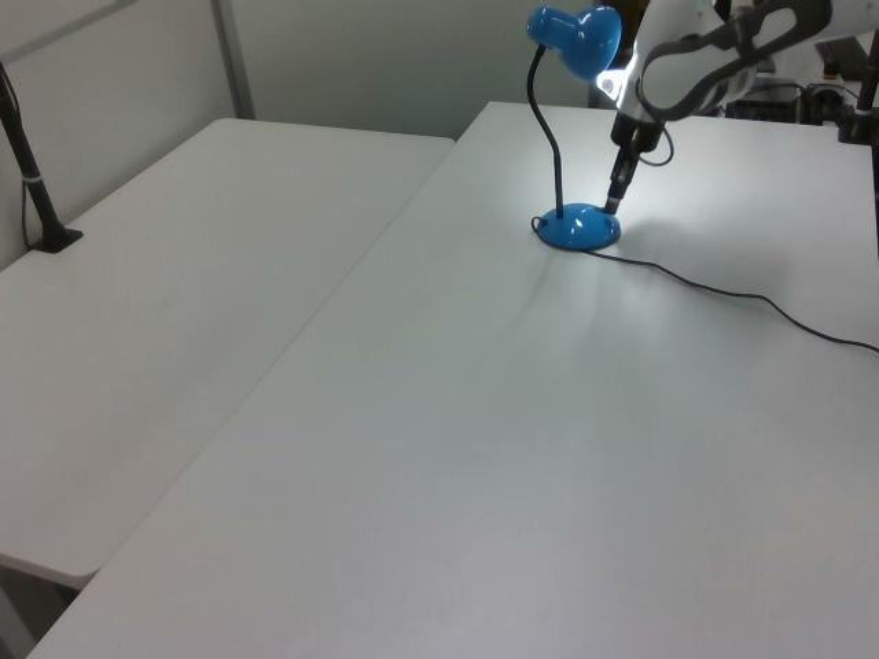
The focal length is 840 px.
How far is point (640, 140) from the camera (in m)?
1.260
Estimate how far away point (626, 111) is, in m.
1.240
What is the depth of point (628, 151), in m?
1.274
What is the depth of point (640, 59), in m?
1.194
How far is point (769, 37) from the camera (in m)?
0.986
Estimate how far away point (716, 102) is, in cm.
112.2
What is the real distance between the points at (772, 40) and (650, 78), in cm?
15.8
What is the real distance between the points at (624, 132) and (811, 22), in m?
0.343
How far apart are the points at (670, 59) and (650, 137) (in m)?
0.200
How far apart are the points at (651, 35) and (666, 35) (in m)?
0.021
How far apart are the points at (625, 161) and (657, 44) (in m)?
0.184
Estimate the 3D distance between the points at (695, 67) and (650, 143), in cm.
22.1
